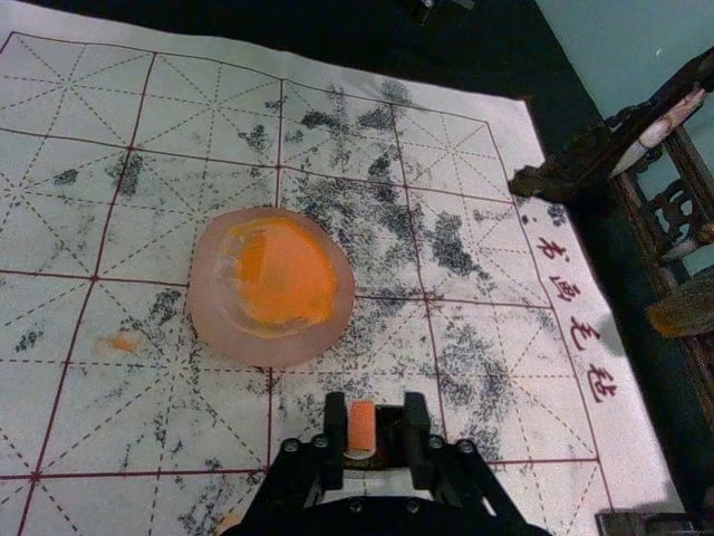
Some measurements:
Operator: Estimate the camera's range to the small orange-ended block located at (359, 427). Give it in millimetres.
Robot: about 154 mm
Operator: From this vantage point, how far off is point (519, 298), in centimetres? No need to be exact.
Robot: about 31 cm
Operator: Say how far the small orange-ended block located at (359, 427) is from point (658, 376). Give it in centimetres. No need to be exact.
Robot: about 26 cm
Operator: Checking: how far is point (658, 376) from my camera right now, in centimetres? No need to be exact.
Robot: about 31 cm
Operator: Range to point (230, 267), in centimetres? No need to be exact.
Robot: about 25 cm
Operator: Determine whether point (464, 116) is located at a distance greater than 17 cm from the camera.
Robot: yes
